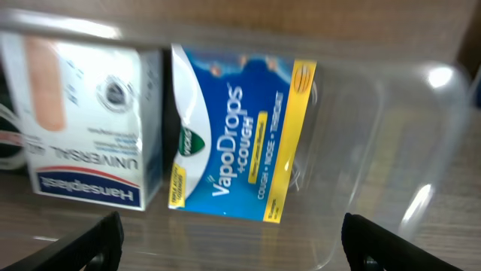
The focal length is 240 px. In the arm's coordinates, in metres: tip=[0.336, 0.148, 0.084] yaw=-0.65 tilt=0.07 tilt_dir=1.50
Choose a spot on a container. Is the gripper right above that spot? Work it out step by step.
Container: pixel (385, 131)
Where the gripper would land: (242, 152)
Gap right in the image: about 0.104 m
Gap up in the image: about 0.005 m
Image right, in the arm's axes = (cos(yaw), sin(yaw)) = (cos(-0.65), sin(-0.65)) = (0.796, -0.605)
Image up, in the arm's axes = (-sin(yaw), cos(yaw)) = (0.605, 0.796)
Move = gap right * image right + gap up * image up = 0.104 * (0.796, -0.605) + 0.005 * (0.605, 0.796) = (0.086, -0.059) m
New position = tip + move = (0.336, 0.148) + (0.086, -0.059) = (0.422, 0.089) m
Distance to move = sqrt(0.086^2 + (-0.059)^2) = 0.104 m
Lined up (within 0.02 m)? 0.104 >= 0.02, so no
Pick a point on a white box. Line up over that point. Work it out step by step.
White box: pixel (86, 85)
Where the gripper would land: (242, 152)
Gap right in the image: about -0.090 m
Gap up in the image: about 0.042 m
Image right, in the arm's axes = (cos(yaw), sin(yaw)) = (cos(-0.65), sin(-0.65)) = (0.796, -0.605)
Image up, in the arm's axes = (-sin(yaw), cos(yaw)) = (0.605, 0.796)
Move = gap right * image right + gap up * image up = -0.090 * (0.796, -0.605) + 0.042 * (0.605, 0.796) = (-0.046, 0.088) m
New position = tip + move = (0.336, 0.148) + (-0.046, 0.088) = (0.290, 0.236) m
Distance to move = sqrt((-0.046)^2 + 0.088^2) = 0.099 m
Already lined up (within 0.02 m)? 0.099 >= 0.02, so no
